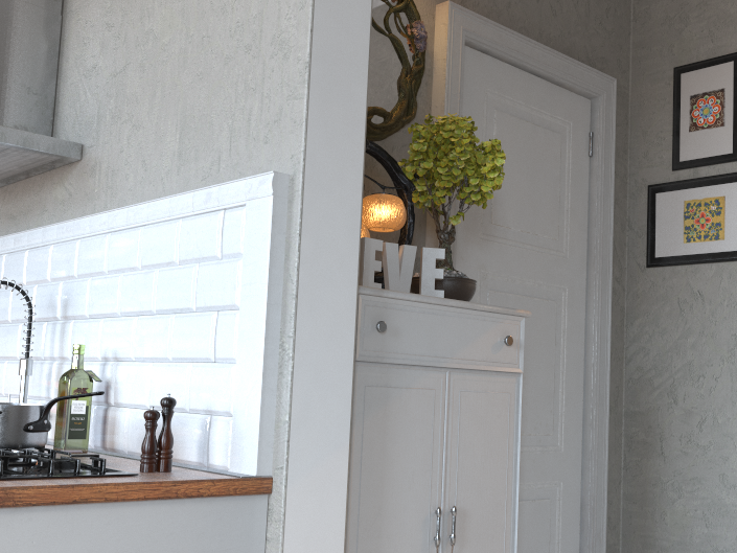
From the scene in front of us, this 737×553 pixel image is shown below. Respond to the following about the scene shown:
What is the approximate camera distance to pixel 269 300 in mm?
2013

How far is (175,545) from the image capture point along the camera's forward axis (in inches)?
72.2

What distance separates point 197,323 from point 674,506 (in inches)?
82.1

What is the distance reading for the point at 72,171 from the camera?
9.67ft

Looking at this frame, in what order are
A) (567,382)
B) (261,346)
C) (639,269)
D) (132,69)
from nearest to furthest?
1. (261,346)
2. (132,69)
3. (567,382)
4. (639,269)

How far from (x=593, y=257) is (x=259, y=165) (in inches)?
67.6

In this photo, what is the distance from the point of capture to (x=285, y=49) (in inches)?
84.1

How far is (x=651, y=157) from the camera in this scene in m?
3.65

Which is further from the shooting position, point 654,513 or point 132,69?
point 654,513

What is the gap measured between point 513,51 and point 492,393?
1.31m

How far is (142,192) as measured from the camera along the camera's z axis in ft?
8.47

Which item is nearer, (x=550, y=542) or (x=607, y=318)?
(x=550, y=542)

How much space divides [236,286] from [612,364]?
1959 mm

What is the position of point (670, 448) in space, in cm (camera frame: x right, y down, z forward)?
(114, 65, 343)

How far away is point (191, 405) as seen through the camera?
2183mm

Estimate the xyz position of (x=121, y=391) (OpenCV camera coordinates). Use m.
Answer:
(-0.64, 0.30, 2.45)

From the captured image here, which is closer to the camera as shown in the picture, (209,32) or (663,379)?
(209,32)

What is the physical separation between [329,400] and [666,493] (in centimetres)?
191

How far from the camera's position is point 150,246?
242 centimetres

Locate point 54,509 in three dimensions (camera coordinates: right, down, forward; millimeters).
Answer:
(-563, 420, 1682)

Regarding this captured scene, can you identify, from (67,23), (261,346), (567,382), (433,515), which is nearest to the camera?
(261,346)

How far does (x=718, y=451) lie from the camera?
3.29 m

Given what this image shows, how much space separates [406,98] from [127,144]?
2.78 ft
